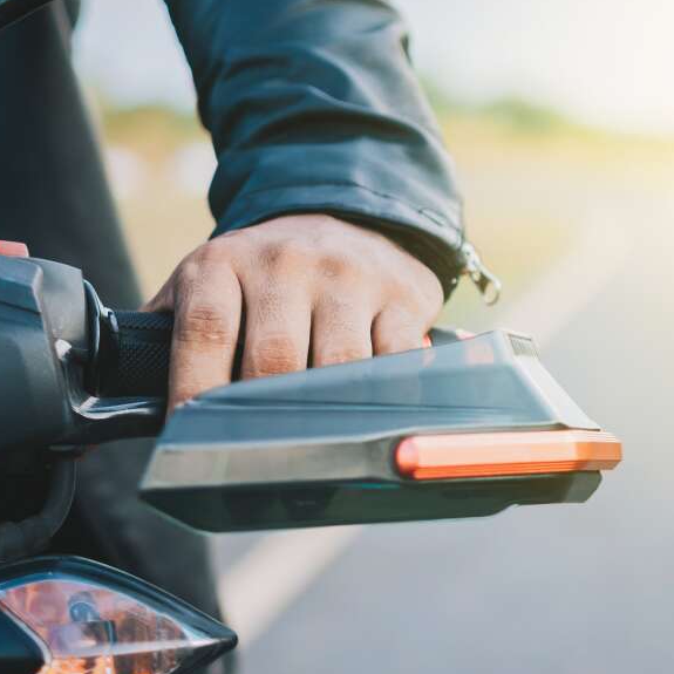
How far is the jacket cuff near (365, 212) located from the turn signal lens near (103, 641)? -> Approx. 201mm
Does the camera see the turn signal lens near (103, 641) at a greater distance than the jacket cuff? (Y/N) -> N
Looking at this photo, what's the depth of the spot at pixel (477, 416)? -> Approx. 696mm
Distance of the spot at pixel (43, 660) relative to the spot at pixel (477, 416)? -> Approx. 165mm
